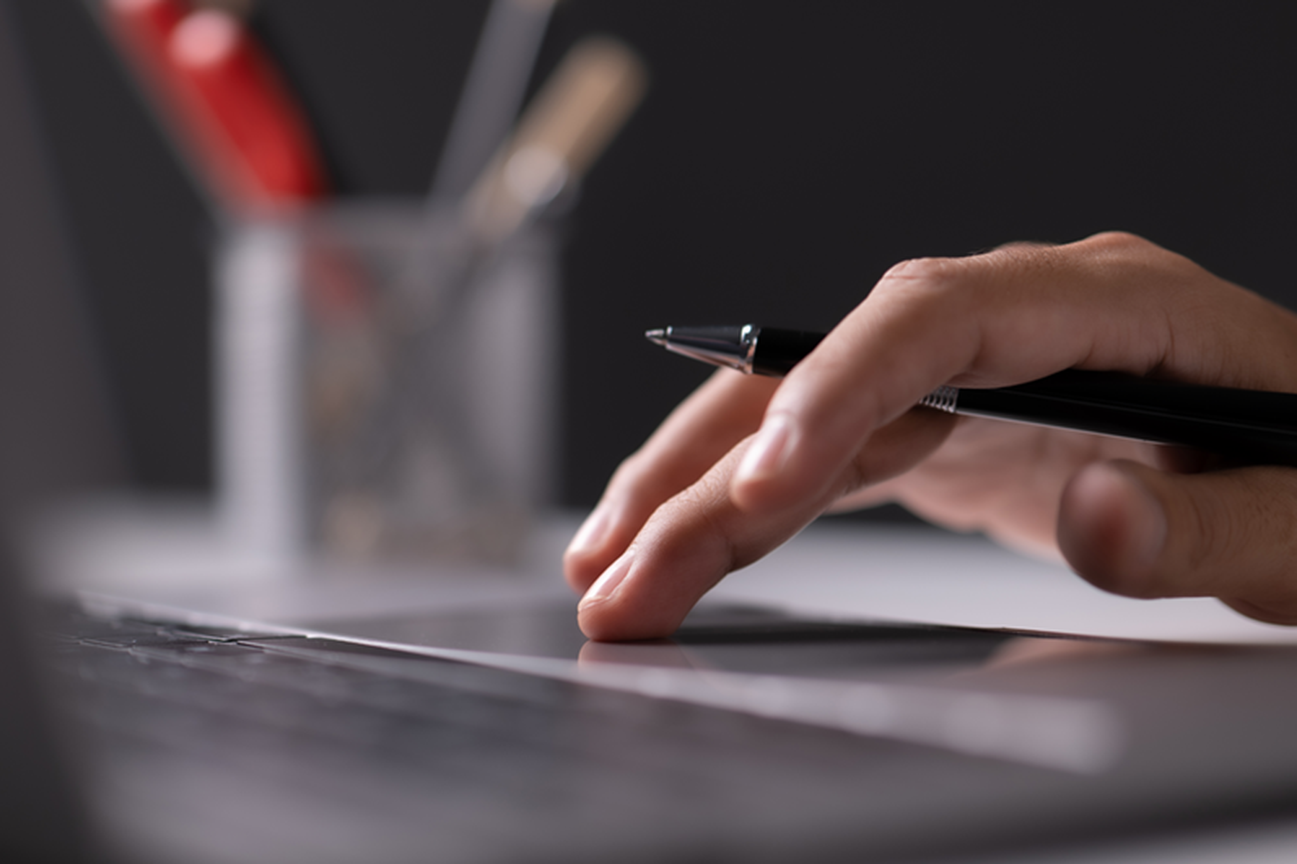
**Question:** The pen holder @ (384, 386): how wide?
**Answer:** 93 mm

**Question:** Find the distance between the pen holder @ (384, 386) and the camera.
**Answer:** 446 mm

